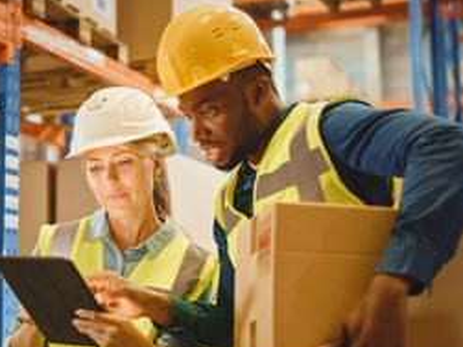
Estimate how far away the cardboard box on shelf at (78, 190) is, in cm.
393.6
